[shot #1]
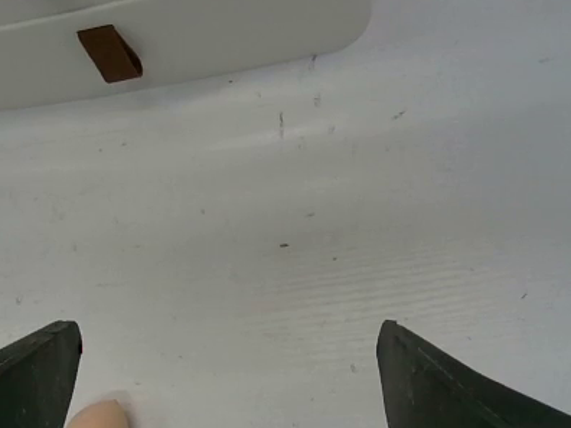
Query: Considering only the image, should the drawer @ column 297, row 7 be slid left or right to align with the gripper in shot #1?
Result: left
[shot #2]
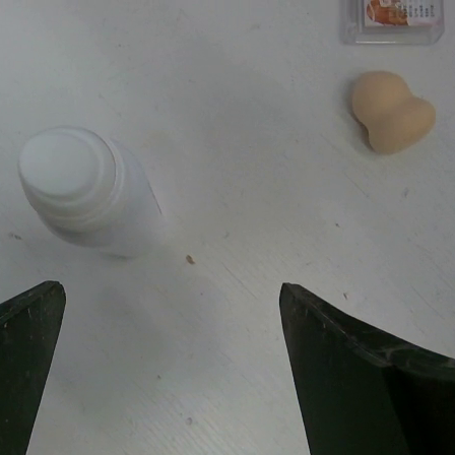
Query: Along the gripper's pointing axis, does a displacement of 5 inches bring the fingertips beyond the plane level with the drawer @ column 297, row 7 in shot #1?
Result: No.
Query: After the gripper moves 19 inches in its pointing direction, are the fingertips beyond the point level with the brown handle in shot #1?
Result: Yes.
